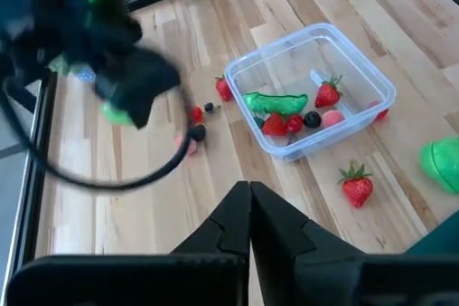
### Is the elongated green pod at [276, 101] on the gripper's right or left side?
right

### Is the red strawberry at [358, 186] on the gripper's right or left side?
right

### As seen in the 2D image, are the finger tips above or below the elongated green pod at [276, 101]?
below

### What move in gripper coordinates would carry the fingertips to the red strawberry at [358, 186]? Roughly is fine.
14cm right, 10cm down and 19cm forward

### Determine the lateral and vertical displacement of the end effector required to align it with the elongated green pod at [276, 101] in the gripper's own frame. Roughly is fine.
6cm right and 3cm down

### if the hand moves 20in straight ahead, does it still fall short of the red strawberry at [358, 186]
no

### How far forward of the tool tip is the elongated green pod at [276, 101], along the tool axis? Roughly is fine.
32cm

